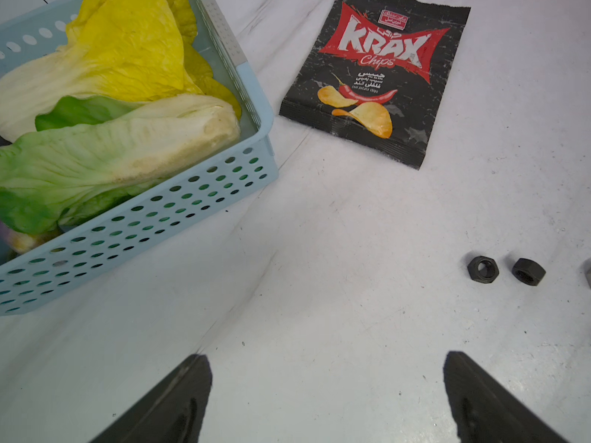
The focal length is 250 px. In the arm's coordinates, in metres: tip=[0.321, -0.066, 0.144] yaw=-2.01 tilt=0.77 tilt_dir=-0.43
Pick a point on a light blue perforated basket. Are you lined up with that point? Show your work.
Light blue perforated basket: pixel (174, 198)
Going straight down, the gripper lands at: (318, 328)
Error right in the image: about -0.113 m
Error up in the image: about 0.094 m
Image right, in the arm's axes = (cos(yaw), sin(yaw)) = (cos(-2.01), sin(-2.01)) = (-0.425, -0.905)
Image up, in the arm's axes = (-sin(yaw), cos(yaw)) = (0.905, -0.425)
Move = error right * image right + error up * image up = -0.113 * (-0.425, -0.905) + 0.094 * (0.905, -0.425) = (0.133, 0.062) m
Target = tip + move = (0.321, -0.066) + (0.133, 0.062) = (0.454, -0.004) m
Length of the move = sqrt(0.133^2 + 0.062^2) = 0.147 m
Lined up (within 0.02 m)? 0.147 >= 0.02, so no
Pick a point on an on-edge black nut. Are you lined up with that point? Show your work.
On-edge black nut: pixel (484, 271)
Going straight down, the gripper lands at: (318, 328)
Error right in the image: about 0.150 m
Error up in the image: about 0.045 m
Image right, in the arm's axes = (cos(yaw), sin(yaw)) = (cos(-2.01), sin(-2.01)) = (-0.425, -0.905)
Image up, in the arm's axes = (-sin(yaw), cos(yaw)) = (0.905, -0.425)
Move = error right * image right + error up * image up = 0.150 * (-0.425, -0.905) + 0.045 * (0.905, -0.425) = (-0.023, -0.155) m
Target = tip + move = (0.321, -0.066) + (-0.023, -0.155) = (0.298, -0.221) m
Length of the move = sqrt((-0.023)^2 + (-0.155)^2) = 0.157 m
Lined up (within 0.02 m)? 0.157 >= 0.02, so no
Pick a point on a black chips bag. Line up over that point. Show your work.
Black chips bag: pixel (365, 91)
Going straight down, the gripper lands at: (318, 328)
Error right in the image: about 0.051 m
Error up in the image: about 0.219 m
Image right, in the arm's axes = (cos(yaw), sin(yaw)) = (cos(-2.01), sin(-2.01)) = (-0.425, -0.905)
Image up, in the arm's axes = (-sin(yaw), cos(yaw)) = (0.905, -0.425)
Move = error right * image right + error up * image up = 0.051 * (-0.425, -0.905) + 0.219 * (0.905, -0.425) = (0.177, -0.139) m
Target = tip + move = (0.321, -0.066) + (0.177, -0.139) = (0.498, -0.205) m
Length of the move = sqrt(0.177^2 + (-0.139)^2) = 0.225 m
Lined up already (within 0.02 m)? 0.225 >= 0.02, so no
